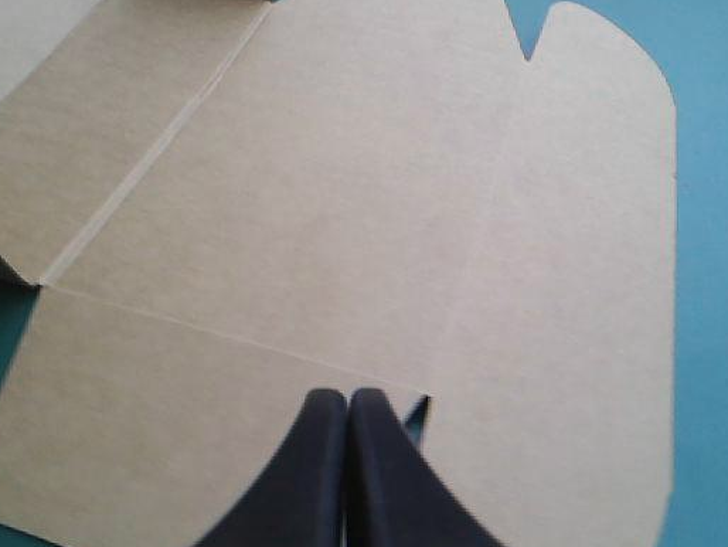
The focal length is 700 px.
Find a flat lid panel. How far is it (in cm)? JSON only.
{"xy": [356, 160], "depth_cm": 40.2}
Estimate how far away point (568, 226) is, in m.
0.376
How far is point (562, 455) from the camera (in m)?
0.279
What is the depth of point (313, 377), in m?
0.295
